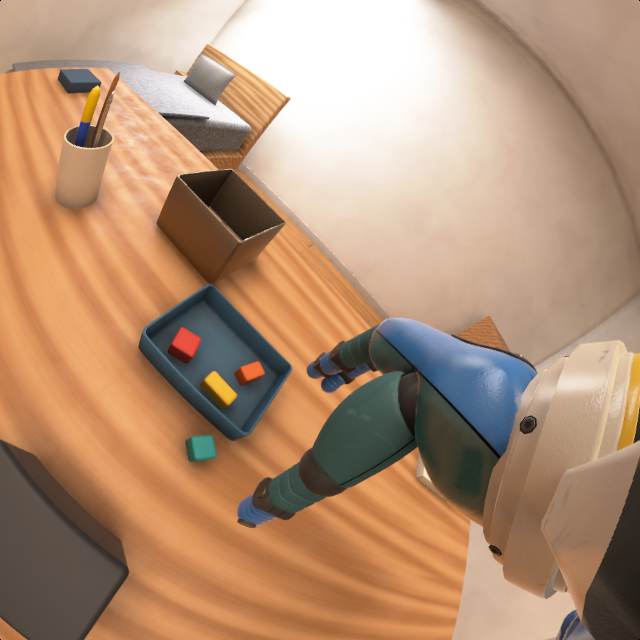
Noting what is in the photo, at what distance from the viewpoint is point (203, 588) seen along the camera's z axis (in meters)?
0.139

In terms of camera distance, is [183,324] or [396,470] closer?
[183,324]

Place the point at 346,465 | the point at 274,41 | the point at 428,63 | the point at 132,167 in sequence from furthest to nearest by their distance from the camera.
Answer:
the point at 274,41 > the point at 428,63 > the point at 132,167 > the point at 346,465

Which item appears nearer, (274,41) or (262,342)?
(262,342)

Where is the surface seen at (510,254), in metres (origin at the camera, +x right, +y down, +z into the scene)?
(1.543, -0.530, 1.787)

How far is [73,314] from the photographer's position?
0.624 feet

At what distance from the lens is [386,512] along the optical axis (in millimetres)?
324

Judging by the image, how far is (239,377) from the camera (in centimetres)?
28.4

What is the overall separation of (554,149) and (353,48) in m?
1.736

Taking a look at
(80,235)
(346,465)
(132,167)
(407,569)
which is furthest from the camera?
(132,167)

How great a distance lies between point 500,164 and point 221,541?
2374 mm

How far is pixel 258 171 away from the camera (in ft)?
7.094

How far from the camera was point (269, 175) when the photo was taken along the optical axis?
2.153 metres

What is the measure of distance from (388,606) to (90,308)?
1.728 feet

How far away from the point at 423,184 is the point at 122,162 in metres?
2.007

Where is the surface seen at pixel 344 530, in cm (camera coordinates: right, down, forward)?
(3.0, 26.1, 26.7)

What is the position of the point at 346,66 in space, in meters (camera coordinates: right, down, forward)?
(0.207, -1.977, 1.463)

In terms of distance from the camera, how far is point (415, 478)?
0.407 metres

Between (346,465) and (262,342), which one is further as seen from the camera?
(262,342)

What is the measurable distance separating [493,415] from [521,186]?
232.5 centimetres

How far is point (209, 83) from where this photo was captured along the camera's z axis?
4.478 feet

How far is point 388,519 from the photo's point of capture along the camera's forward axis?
31.8 centimetres

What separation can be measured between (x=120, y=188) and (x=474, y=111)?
2.223 m
